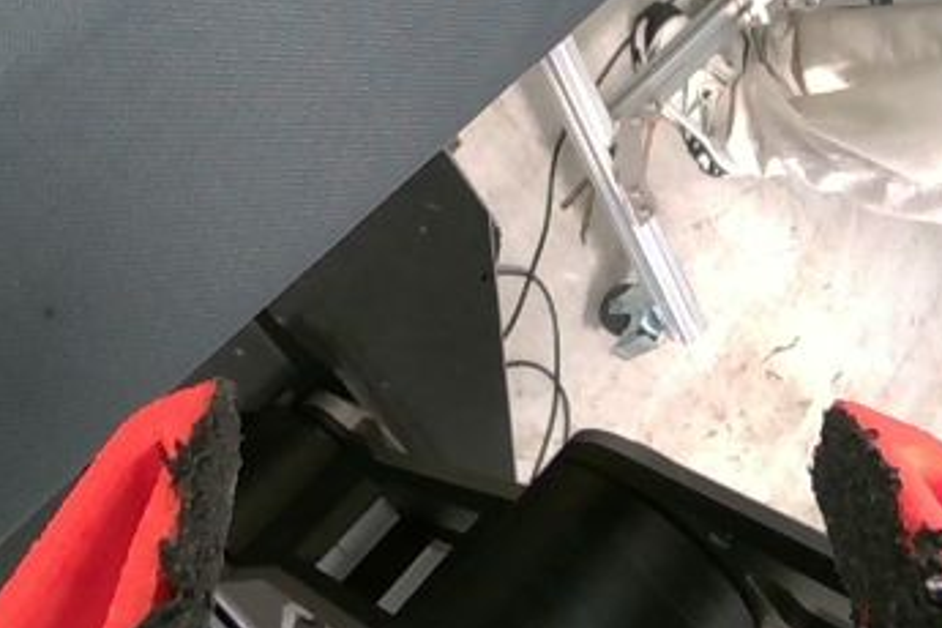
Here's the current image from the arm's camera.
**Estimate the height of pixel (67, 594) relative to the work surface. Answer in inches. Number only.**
4.4

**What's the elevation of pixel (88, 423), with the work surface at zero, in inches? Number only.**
0.0

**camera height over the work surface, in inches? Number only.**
7.2

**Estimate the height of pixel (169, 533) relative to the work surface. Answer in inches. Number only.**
4.3

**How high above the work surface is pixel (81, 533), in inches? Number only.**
4.3

